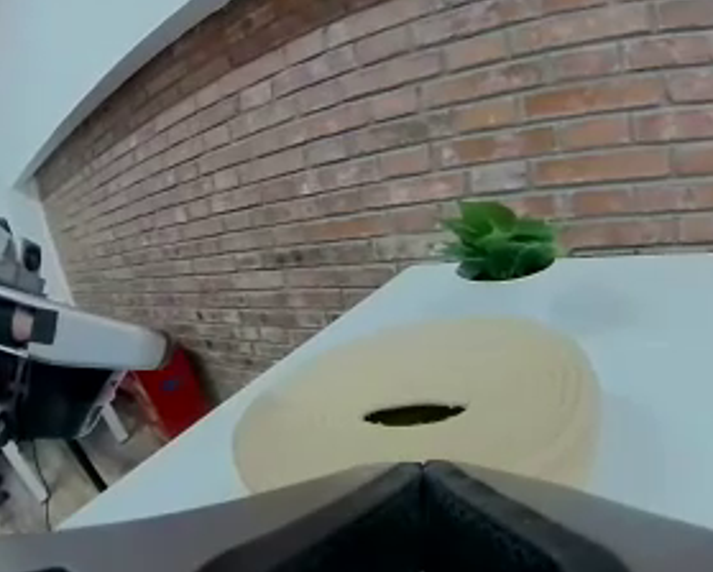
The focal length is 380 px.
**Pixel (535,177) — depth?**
0.63 metres

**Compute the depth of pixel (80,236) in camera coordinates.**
1.91 metres

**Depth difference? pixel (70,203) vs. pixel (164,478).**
1.50 metres

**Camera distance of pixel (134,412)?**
2.17 metres

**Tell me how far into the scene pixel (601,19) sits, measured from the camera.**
0.47 metres

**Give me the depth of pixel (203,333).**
1.46 metres

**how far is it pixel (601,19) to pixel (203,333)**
1.52 metres

